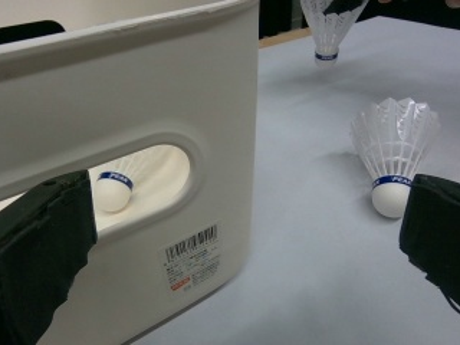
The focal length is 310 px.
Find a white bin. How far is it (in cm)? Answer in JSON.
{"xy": [38, 107], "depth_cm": 7.6}
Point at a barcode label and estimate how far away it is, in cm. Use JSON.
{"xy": [186, 247], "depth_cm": 13.7}
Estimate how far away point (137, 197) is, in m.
0.248
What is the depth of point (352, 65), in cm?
43.8
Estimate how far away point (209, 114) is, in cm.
10.8
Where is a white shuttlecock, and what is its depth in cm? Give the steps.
Position in the image: (394, 127)
Edges: (351, 137), (417, 165)
Apparent size = √((417 - 351)² + (165 - 137)²) = 72 px
Physical size ≈ 5.0 cm
Depth = focal length · physical size / apparent size = 310 · 5.0 / 72 = 21.5 cm
